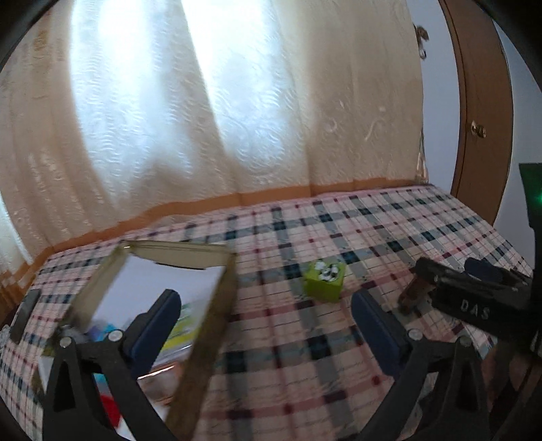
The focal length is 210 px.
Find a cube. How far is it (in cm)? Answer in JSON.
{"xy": [324, 282], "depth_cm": 20.5}
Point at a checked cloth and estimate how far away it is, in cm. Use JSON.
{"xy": [356, 217], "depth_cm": 34.9}
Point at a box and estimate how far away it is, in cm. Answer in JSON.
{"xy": [210, 322], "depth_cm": 16.8}
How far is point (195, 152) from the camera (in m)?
0.33
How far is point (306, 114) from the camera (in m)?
0.33
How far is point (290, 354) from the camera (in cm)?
17.2
